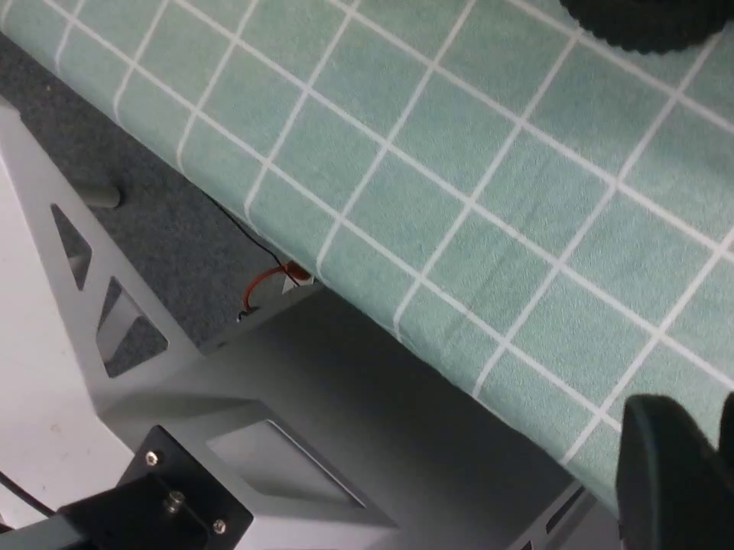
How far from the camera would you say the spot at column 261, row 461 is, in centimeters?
about 50.3 centimeters

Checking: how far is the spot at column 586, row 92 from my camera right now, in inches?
about 11.1 inches

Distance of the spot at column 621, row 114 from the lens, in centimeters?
about 27.8 centimeters

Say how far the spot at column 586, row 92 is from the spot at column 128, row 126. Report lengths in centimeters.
about 23.7 centimeters

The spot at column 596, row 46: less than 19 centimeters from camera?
no

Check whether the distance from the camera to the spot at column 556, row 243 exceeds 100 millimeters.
yes

